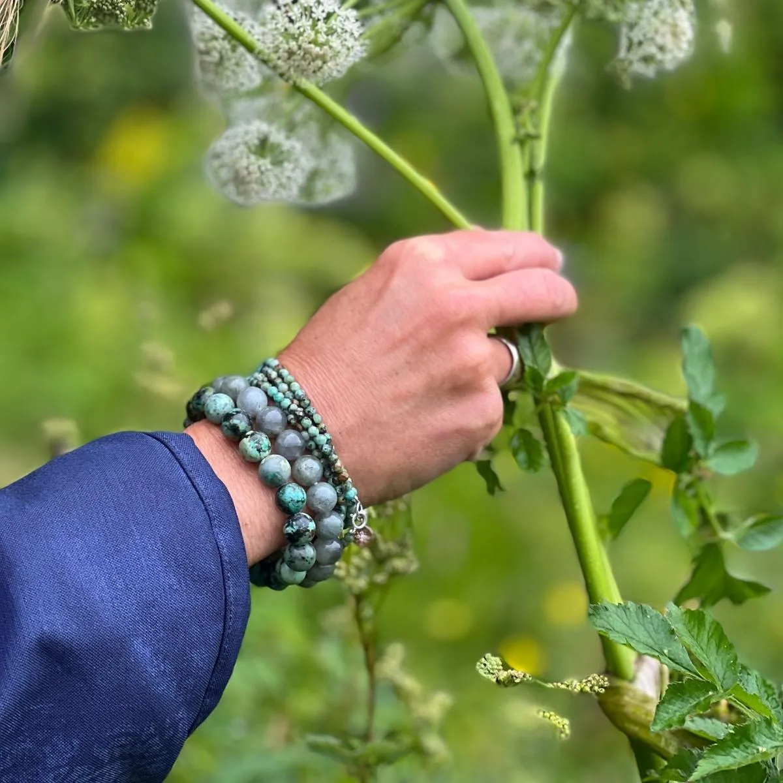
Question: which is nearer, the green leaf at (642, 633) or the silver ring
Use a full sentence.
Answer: Measured from the camera, the closer of the green leaf at (642, 633) and the silver ring is the green leaf.

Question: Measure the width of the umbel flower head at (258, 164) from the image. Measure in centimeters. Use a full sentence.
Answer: A grasp on the umbel flower head at (258, 164) requires a jaw opening of about 4.1 centimeters.

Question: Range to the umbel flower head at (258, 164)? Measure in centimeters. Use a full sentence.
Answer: The distance between the lens and the umbel flower head at (258, 164) is 57.8 centimeters.

